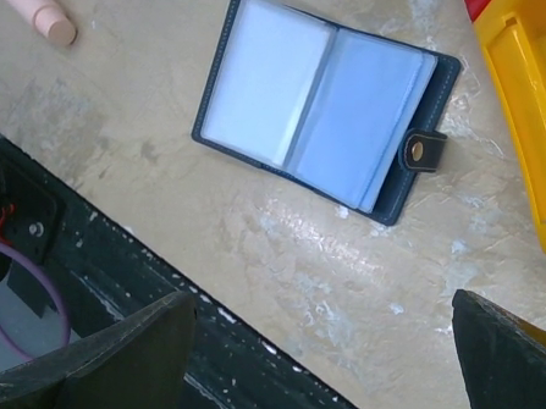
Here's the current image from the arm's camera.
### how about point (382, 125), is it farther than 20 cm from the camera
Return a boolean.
true

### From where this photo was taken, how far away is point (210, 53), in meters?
approx. 0.373 m

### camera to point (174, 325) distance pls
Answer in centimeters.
approx. 13.3 cm

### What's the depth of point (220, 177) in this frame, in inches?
approx. 14.4 in

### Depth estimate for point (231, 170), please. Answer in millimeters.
approx. 359 mm

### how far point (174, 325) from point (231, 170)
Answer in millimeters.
approx. 233 mm

